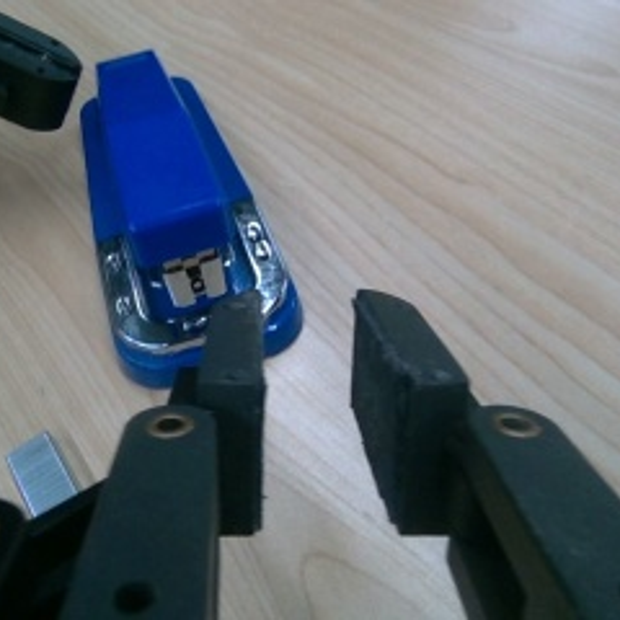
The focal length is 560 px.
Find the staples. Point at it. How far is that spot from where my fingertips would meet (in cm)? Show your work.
Where the fingertips would meet: pixel (308, 352), depth ≈ 11.2 cm
Staples: pixel (40, 468), depth ≈ 15.1 cm
Forward = object depth − fingertip depth = 15.1 − 11.2 = 3.9 cm
Right of the fingertips ≈ -7.0 cm
Down from the fingertips ≈ 3.5 cm
Straight-line distance = √(forward² + right² + down²) = √(3.9² + (-7.0)² + 3.5²) = 8.7 cm
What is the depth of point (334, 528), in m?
0.143
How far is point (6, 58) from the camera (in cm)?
17.9
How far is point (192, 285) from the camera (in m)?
0.146
